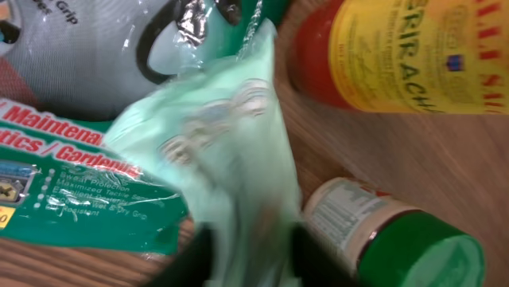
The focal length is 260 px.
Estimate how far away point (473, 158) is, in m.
0.253
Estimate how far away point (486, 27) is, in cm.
6.7
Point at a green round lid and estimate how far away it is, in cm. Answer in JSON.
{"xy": [421, 253], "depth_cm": 11.8}
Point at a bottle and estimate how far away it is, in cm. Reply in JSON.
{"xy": [391, 56], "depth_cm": 9.2}
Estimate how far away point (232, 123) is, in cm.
10.9
